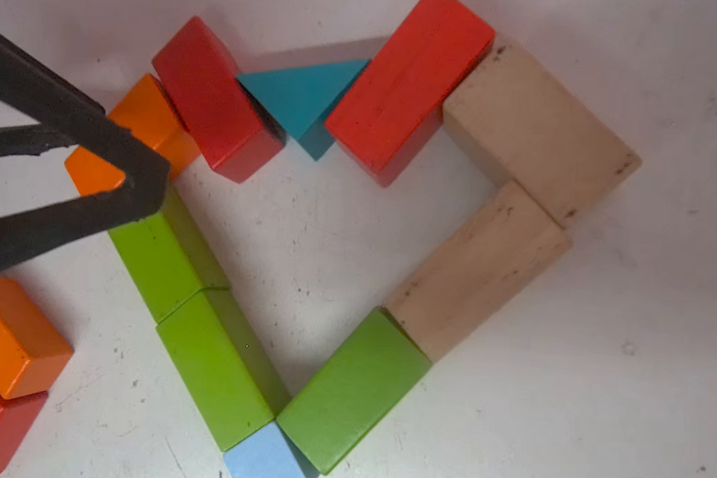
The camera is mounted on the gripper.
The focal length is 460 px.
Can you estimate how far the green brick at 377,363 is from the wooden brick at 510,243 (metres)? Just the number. 0.06
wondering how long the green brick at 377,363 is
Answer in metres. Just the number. 0.06
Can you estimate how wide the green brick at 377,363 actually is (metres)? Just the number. 0.03
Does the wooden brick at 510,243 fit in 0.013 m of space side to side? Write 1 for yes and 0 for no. 0
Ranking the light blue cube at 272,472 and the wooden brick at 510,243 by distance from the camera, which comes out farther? light blue cube
